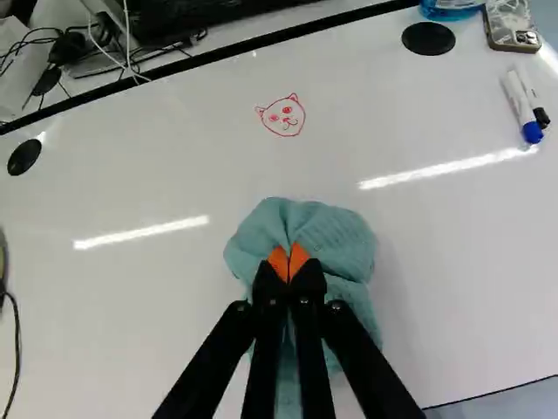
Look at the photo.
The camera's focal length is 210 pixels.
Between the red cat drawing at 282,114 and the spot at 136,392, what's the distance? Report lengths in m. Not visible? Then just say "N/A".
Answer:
0.440 m
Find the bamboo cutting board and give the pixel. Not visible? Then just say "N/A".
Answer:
N/A
